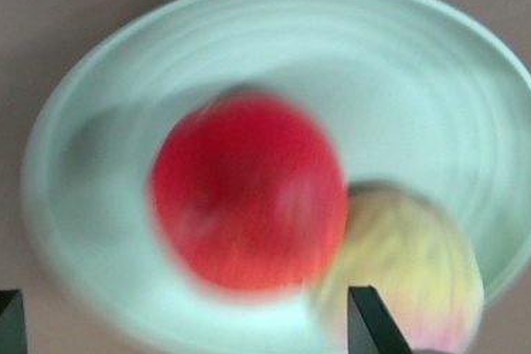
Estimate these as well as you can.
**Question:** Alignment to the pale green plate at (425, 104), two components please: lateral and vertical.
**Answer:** 10.0 centimetres to the right, then 4.8 centimetres up

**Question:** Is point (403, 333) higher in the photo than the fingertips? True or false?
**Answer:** false

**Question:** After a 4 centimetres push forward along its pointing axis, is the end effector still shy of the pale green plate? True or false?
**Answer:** true

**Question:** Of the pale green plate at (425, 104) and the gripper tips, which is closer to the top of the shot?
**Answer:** the pale green plate at (425, 104)

